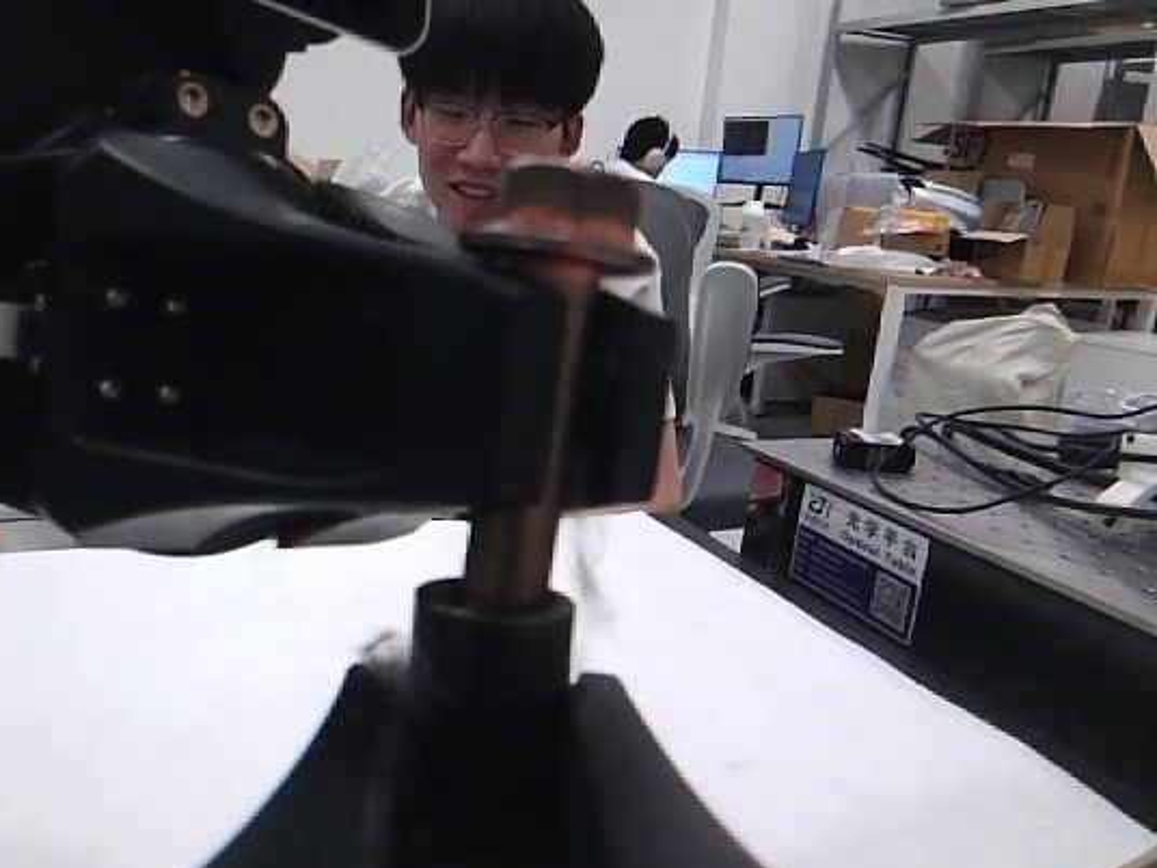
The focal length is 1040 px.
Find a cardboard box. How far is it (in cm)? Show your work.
Position in the image: (1024, 238)
Edge pixels: (1018, 204), (1018, 281)
Apparent size = 281 - 204 = 77 px
Actual size ~ 20.3 cm
Distance from the camera = focal length * actual size / apparent size = 1040 * 20.3 / 77 = 274.2 cm
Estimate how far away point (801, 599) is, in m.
0.637
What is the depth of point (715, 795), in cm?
42.7
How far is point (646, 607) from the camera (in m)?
0.605
